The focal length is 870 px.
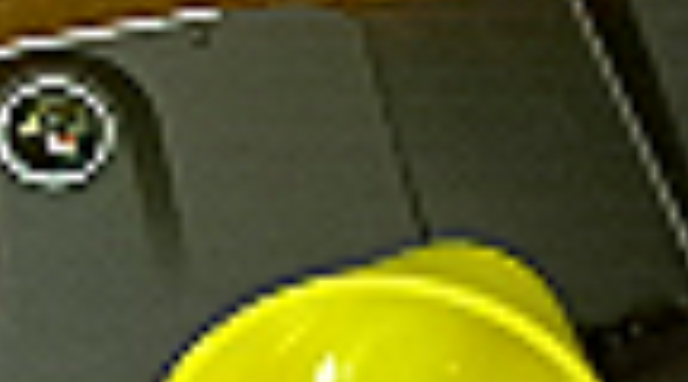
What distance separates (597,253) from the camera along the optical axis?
53.8 centimetres

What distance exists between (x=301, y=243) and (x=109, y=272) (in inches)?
3.71

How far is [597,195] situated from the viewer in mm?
552

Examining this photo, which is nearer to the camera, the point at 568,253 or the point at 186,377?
the point at 186,377

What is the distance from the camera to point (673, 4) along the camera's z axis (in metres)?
0.569

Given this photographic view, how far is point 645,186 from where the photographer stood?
1.835ft

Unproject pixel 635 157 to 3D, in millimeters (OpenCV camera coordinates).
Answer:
(197, -22, 565)

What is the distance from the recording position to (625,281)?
0.535m

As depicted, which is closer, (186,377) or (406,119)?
(186,377)

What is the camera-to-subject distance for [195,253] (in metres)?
0.464

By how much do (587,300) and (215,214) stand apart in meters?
0.231

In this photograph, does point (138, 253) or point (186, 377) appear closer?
point (186, 377)

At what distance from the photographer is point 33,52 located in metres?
0.470

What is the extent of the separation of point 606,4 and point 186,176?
30.7cm

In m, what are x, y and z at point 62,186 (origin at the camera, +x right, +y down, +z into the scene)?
(-0.137, -0.003, 0.458)

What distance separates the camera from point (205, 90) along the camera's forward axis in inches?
19.06

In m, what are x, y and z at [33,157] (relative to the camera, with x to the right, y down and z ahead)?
(-0.150, -0.017, 0.455)

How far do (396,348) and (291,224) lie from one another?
30.4cm

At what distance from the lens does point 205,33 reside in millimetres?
490

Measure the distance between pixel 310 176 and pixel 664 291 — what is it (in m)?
0.240

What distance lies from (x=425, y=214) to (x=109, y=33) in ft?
0.667
